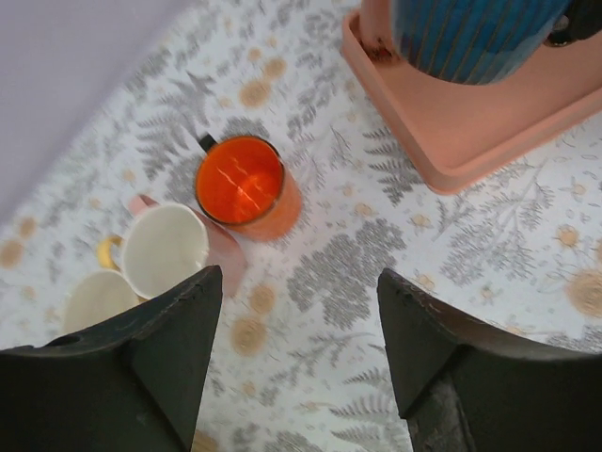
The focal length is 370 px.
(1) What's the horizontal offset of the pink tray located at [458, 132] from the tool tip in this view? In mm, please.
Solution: My estimate is 158 millimeters to the right.
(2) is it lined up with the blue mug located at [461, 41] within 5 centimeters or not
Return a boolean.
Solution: false
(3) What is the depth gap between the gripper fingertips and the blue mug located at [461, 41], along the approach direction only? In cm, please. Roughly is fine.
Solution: 9 centimeters from the fingertips.
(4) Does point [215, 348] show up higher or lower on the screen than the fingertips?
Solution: In the camera image, point [215, 348] appears lower than the fingertips.
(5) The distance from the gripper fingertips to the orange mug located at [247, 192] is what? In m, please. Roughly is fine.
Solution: Looks like 0.28 meters.
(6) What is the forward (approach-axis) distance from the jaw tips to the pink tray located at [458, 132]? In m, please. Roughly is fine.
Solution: That'd be 0.23 meters.
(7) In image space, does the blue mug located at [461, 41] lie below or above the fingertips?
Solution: In the frame, the blue mug located at [461, 41] is above the fingertips.
